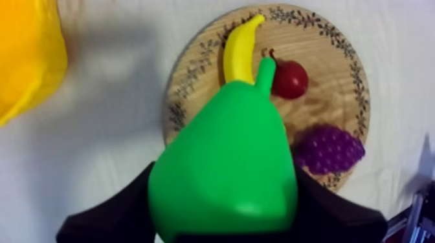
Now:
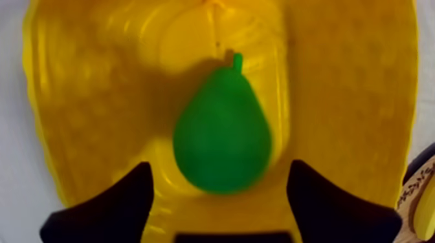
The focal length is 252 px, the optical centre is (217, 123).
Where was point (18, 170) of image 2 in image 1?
out of view
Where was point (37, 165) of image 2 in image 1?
out of view
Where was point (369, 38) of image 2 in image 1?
out of view
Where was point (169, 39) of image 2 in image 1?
out of view
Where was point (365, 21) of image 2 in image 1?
out of view
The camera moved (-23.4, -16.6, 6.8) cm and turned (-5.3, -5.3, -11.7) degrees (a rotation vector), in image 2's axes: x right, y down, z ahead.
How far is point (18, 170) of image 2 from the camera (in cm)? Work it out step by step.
In image 1: out of view, so can't triangulate
Depth ≈ 21.6 cm
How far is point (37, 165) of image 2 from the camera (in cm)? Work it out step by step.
In image 1: out of view, so can't triangulate
Depth ≈ 21.6 cm
